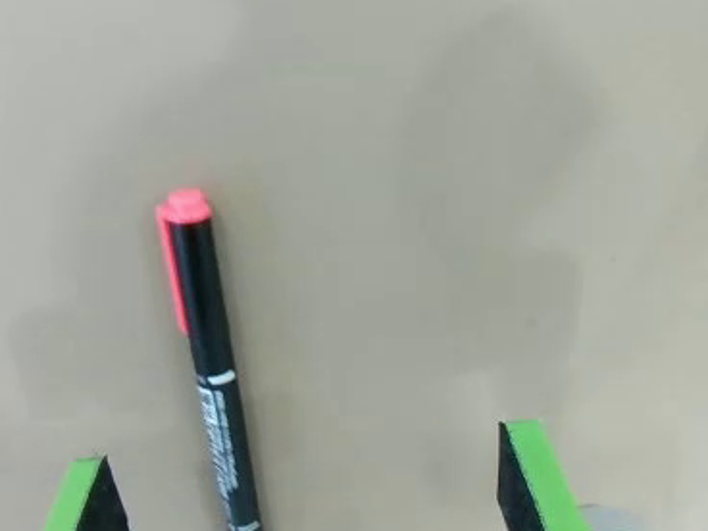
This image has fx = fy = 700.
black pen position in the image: (214,410)
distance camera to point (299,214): 17 cm
